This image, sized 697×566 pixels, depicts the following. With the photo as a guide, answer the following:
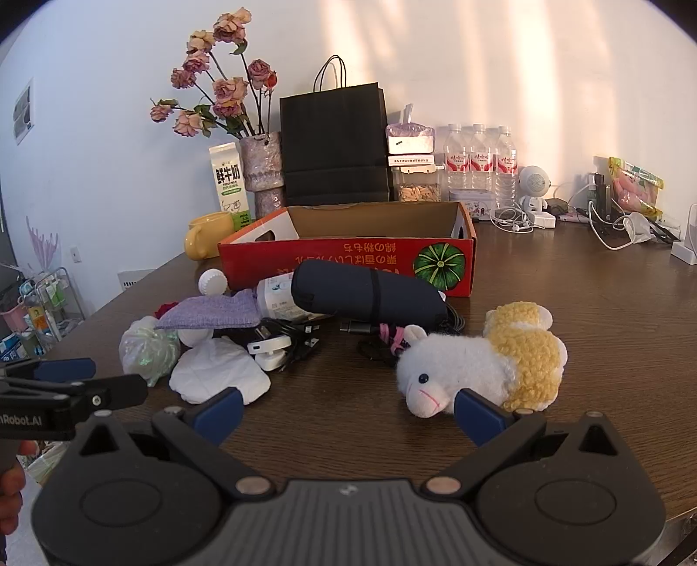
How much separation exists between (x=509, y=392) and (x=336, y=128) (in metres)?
0.688

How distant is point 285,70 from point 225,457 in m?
0.953

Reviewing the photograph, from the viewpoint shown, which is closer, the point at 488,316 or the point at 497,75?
the point at 488,316

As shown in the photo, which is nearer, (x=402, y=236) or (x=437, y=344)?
(x=437, y=344)

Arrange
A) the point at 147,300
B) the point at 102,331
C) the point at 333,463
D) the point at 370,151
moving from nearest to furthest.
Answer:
the point at 333,463 → the point at 102,331 → the point at 147,300 → the point at 370,151

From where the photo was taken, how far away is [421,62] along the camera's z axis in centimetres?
61.8

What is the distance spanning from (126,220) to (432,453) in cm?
138.5

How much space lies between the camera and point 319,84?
69.2 cm

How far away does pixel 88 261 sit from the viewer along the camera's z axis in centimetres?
123.6

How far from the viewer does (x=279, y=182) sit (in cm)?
76.1

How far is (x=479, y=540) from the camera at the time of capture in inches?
1.56

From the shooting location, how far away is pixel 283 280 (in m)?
0.344

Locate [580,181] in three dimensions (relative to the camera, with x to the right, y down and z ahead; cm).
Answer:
(62.3, -36.1, 65.8)

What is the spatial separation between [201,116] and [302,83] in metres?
0.281

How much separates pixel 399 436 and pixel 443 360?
5.9 cm

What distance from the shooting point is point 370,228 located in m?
0.574

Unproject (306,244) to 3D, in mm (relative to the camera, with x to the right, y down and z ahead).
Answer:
(-51, -82, 373)

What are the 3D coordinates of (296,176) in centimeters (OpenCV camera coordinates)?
(-13.3, -33.8, 74.0)

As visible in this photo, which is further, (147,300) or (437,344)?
(147,300)

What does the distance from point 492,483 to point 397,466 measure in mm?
142

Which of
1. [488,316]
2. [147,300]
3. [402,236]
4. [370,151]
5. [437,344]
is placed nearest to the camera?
[437,344]

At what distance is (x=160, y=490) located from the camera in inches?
1.86

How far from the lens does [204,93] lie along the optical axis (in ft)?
2.379
